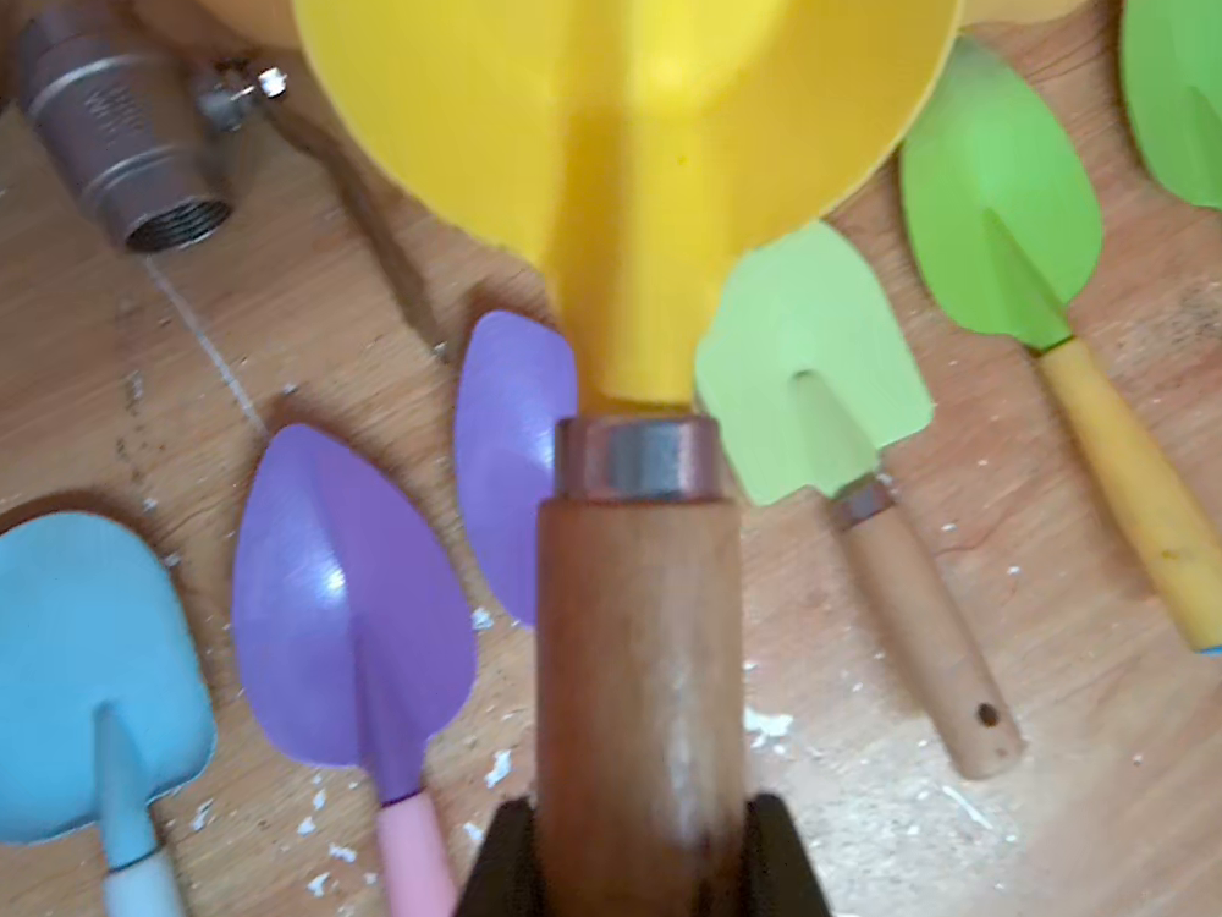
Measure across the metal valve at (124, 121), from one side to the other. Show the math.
Real size ≈ 5.1 cm
Opposite edges: (79, 207), (165, 45)
Apparent size = √((165 - 79)² + (207 - 45)²) = 183 px
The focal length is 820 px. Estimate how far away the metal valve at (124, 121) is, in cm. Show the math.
Distance = focal length × real size / apparent size = 820 × 5.1 / 183 = 22.9 cm
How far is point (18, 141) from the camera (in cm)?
27.3
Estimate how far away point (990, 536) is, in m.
0.292
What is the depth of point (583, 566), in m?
0.079
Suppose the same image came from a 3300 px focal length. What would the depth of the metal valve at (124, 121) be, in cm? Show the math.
Distance = focal length × real size / apparent size = 3300 × 5.1 / 183 = 92.0 cm
